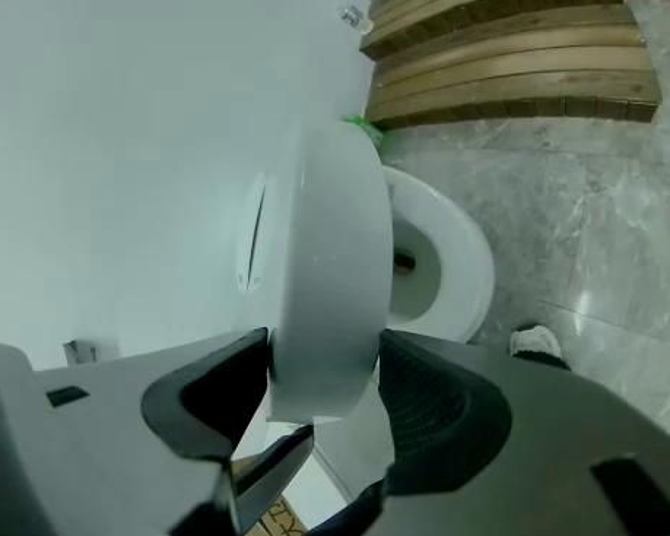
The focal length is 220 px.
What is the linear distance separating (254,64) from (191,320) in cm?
88.2

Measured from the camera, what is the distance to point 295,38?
524mm

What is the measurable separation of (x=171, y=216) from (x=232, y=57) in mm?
534

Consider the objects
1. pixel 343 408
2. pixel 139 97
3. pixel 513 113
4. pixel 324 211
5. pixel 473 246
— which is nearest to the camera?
pixel 324 211

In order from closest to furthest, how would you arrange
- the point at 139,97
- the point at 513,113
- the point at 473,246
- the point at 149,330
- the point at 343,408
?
the point at 343,408 → the point at 473,246 → the point at 139,97 → the point at 513,113 → the point at 149,330

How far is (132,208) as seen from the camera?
18.11 inches

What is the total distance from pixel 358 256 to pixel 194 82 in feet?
2.442

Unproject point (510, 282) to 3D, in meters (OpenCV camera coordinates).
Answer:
(0.479, 0.057, 0.531)

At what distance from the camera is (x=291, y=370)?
0.090 meters

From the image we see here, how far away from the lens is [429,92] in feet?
1.885

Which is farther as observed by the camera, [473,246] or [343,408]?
[473,246]

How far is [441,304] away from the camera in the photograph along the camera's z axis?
27.5cm

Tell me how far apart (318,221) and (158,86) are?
2.399 feet

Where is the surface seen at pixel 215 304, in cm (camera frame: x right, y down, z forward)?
(-40.8, 13.6, 71.0)

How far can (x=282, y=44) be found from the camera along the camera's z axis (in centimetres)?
51.0

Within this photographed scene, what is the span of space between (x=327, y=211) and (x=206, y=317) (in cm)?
79.1

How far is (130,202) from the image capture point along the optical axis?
452 millimetres

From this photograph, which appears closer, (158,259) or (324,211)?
(324,211)

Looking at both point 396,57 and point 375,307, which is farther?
point 396,57

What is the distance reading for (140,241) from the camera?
505 mm

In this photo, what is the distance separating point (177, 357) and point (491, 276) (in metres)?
0.327

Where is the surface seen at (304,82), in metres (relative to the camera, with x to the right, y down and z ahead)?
(-0.105, -0.657, 0.614)

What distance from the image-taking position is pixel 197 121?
480 mm
